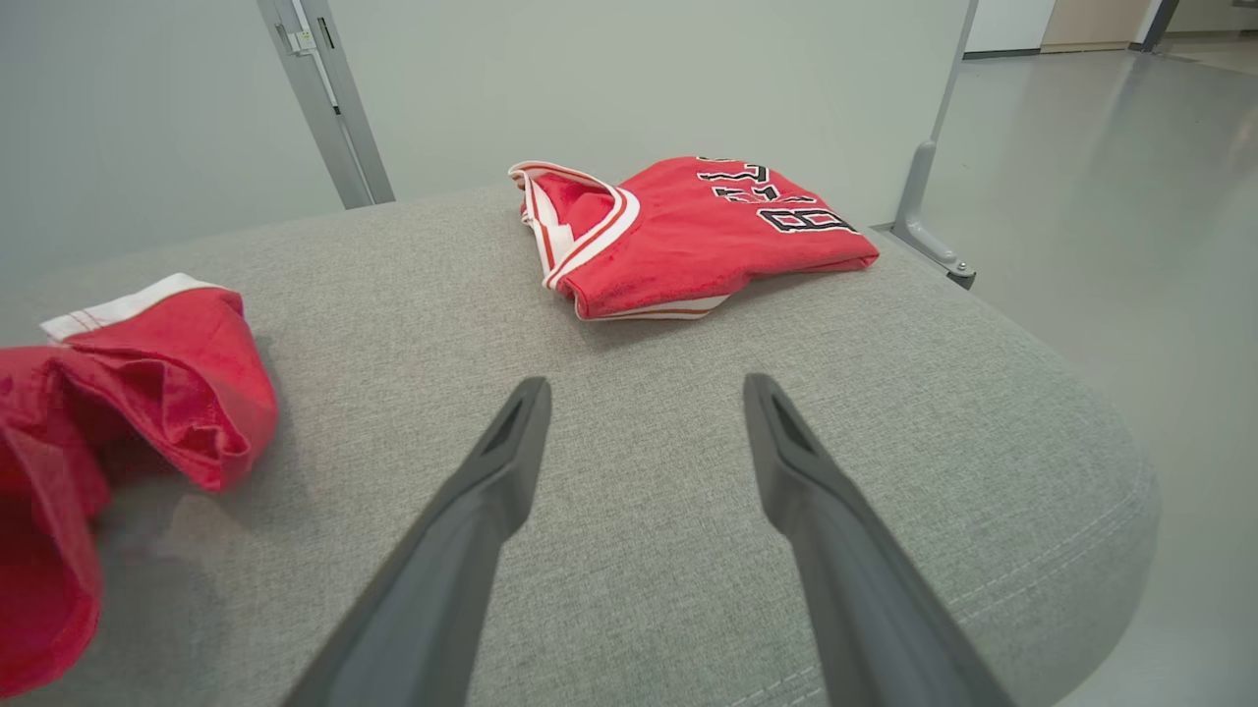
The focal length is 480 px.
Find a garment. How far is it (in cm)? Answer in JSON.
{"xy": [657, 244], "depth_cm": 27.6}
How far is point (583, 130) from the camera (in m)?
0.706
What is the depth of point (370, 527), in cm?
19.3
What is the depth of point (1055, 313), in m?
1.076
